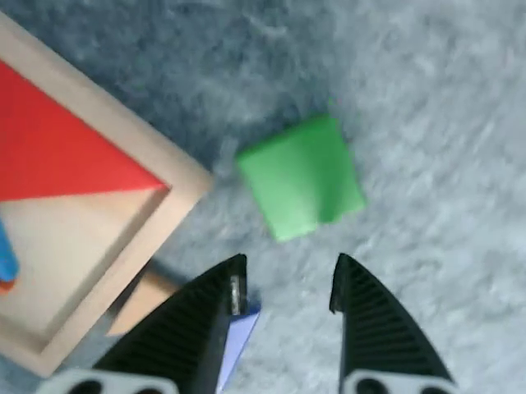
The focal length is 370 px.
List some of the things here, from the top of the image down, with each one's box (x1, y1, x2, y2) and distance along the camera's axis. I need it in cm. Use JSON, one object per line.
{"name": "wooden puzzle tray", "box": [0, 13, 211, 375], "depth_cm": 12.8}
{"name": "red triangle block", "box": [0, 61, 164, 201], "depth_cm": 12.3}
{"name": "green square block", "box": [237, 116, 365, 241], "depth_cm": 12.6}
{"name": "blue puzzle piece", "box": [0, 222, 19, 282], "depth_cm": 14.4}
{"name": "orange wooden block", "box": [0, 281, 16, 295], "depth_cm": 14.7}
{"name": "purple block", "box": [216, 308, 261, 393], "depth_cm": 15.9}

